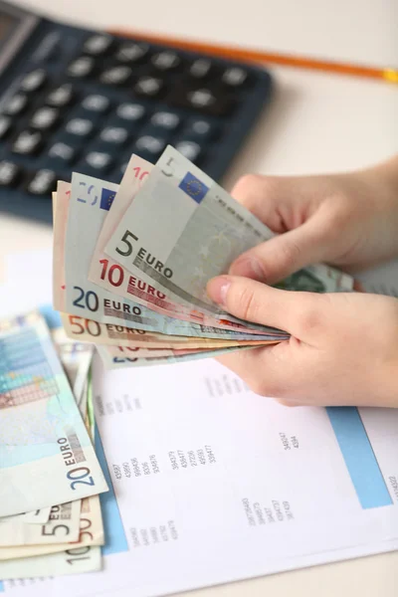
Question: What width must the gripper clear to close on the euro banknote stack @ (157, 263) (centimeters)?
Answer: Roughly 9.6cm.

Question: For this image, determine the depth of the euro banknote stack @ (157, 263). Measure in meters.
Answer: That's 0.507m.

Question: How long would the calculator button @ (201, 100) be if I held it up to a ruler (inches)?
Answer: Maybe 1.5in.

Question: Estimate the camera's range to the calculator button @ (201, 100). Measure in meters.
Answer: Close to 0.647m.

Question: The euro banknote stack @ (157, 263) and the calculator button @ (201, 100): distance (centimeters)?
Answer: Around 17.3cm.

